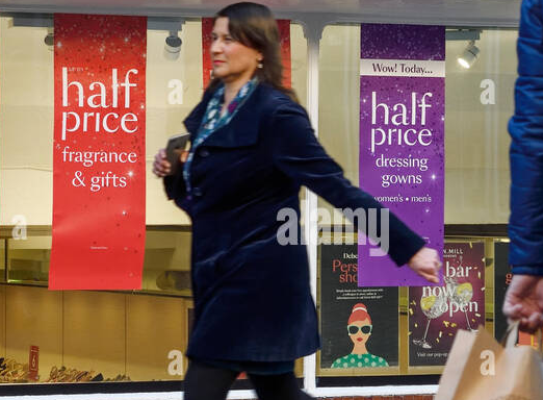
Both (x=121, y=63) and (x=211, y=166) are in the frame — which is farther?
(x=121, y=63)

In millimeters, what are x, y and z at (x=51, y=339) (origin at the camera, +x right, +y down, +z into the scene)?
(-1384, 874, 11862)

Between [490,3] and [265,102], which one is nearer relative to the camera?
[265,102]

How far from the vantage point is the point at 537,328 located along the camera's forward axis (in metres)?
4.76

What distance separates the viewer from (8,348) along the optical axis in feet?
38.7

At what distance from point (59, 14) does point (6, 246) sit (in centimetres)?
149

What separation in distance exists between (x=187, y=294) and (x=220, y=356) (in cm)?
503

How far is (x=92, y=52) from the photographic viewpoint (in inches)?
470

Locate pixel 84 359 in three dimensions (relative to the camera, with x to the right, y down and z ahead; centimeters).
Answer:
(-118, 101, 1193)

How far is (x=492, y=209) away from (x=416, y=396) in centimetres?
139

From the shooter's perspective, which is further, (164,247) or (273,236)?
(164,247)

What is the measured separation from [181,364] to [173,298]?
42 cm

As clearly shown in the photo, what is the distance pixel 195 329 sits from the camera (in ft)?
23.3

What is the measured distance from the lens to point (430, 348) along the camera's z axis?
1256 centimetres

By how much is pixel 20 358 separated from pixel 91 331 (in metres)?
0.47

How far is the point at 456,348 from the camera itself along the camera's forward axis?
4652 mm

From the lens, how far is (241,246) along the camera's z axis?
23.2ft

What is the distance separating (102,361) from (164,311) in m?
0.51

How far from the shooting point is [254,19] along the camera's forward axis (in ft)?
23.6

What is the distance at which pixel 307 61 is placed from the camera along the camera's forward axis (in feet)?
40.6

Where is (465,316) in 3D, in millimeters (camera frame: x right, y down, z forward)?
(1318, 787, 12731)
